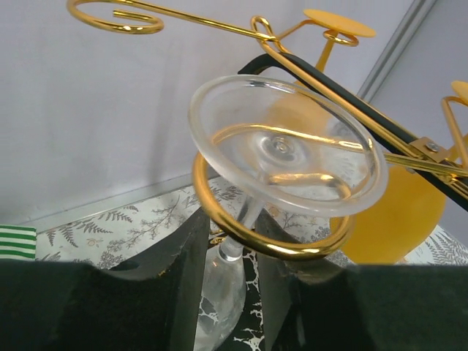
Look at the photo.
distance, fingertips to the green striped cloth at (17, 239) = 0.288m
